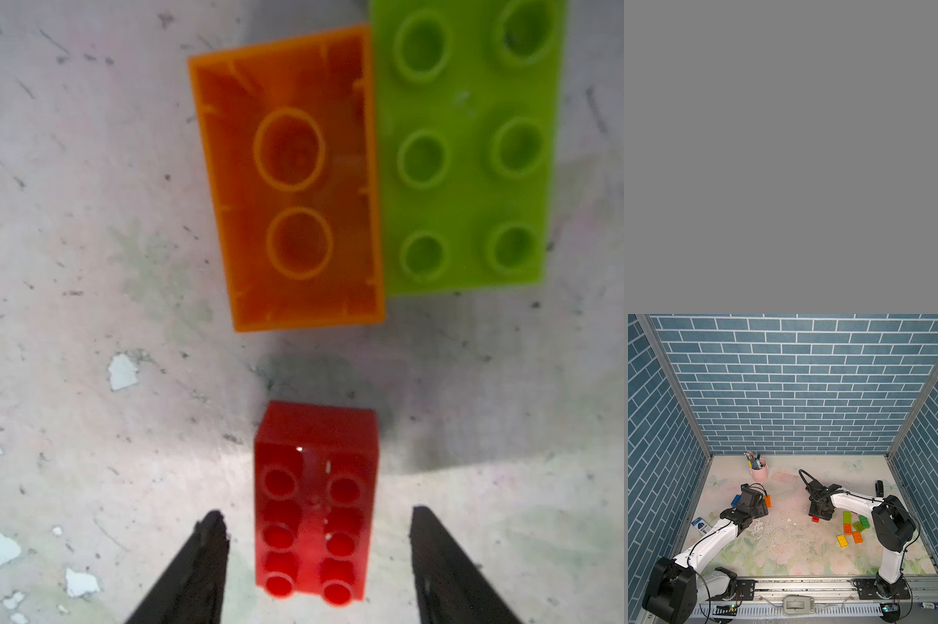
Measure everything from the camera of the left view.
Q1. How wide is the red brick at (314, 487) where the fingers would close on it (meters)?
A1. 0.031

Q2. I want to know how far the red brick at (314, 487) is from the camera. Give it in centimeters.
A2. 8.9

